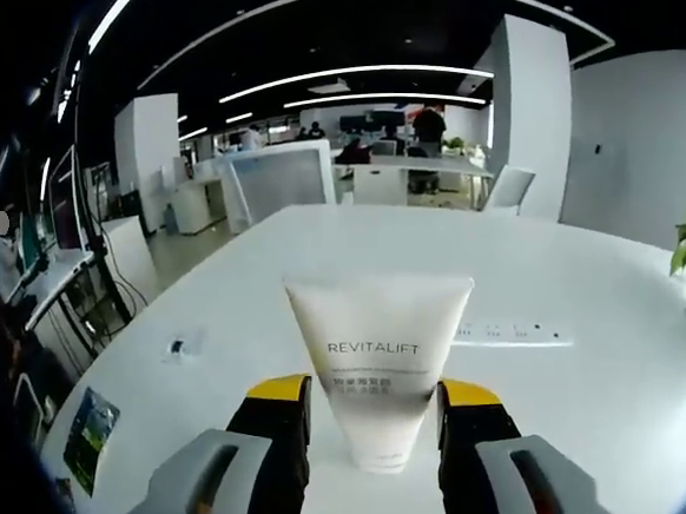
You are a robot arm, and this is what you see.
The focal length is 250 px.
Operator: How much distance lies between the REVITALIFT tube at pixel (378, 363) and the white power strip at pixel (515, 330), point to point in mm?
Robot: 299 mm
Operator: which of the white power strip at pixel (515, 330) and the REVITALIFT tube at pixel (378, 363) does the camera see from farther away
Robot: The white power strip
Operator: What is the direct line distance between the spot at pixel (182, 221) and the spot at pixel (453, 267) in mm?
Robot: 3701 mm
Operator: Say the depth of the spot at pixel (453, 267). Measure in mm.
Robot: 440 mm
Operator: How far is the spot at pixel (200, 186) away from the spot at pixel (437, 218) in mm?
Robot: 3405 mm
Operator: Which of the spot at pixel (437, 218) and the spot at pixel (184, 209) is at the greater distance from the camera?
Robot: The spot at pixel (184, 209)
